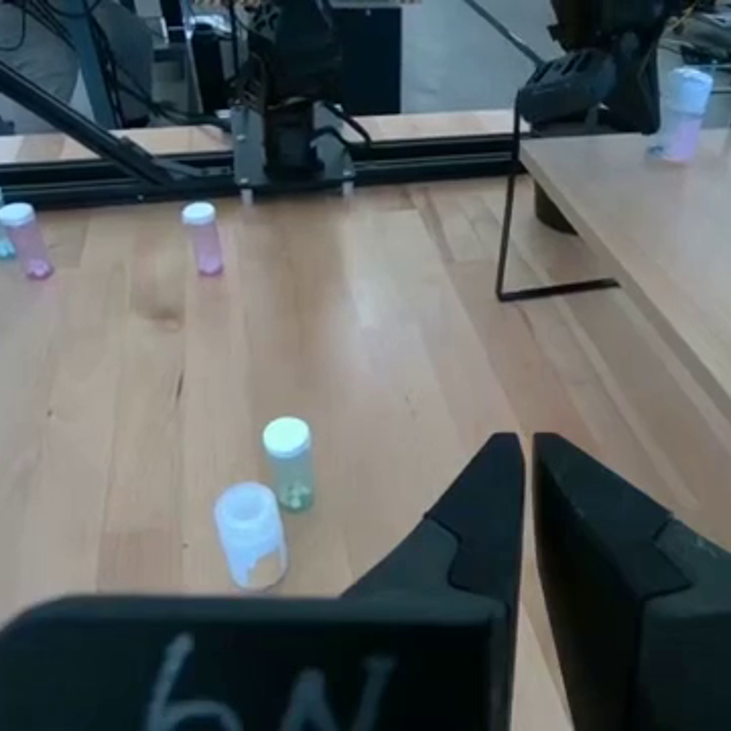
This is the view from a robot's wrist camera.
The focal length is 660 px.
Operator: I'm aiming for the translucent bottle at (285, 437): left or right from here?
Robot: left
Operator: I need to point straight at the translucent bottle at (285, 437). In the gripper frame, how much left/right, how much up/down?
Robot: 11.2cm left, then 12.1cm down
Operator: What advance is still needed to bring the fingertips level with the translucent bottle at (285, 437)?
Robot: about 24.9cm
